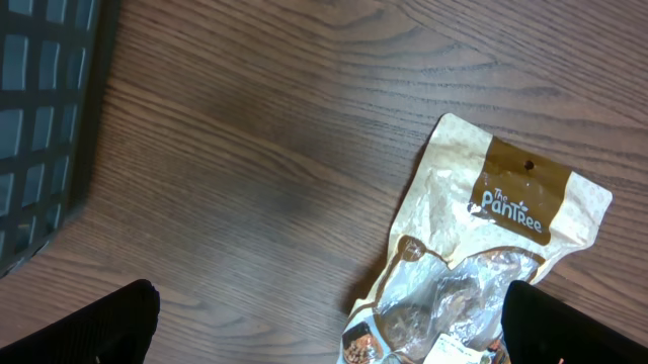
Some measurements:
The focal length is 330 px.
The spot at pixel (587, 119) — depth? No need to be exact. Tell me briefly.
10 inches, roughly.
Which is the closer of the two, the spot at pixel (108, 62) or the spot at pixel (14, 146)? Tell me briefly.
Looks like the spot at pixel (14, 146).
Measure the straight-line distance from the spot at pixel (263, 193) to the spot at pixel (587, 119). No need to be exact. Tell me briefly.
That's roughly 10 inches.
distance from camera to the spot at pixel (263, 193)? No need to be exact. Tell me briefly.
Looks like 11 inches.
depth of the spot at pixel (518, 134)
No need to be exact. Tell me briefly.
The camera is 10 inches from the spot at pixel (518, 134).
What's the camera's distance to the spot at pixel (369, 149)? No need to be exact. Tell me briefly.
10 inches from the camera.
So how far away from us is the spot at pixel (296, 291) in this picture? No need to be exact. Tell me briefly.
12 inches or so.
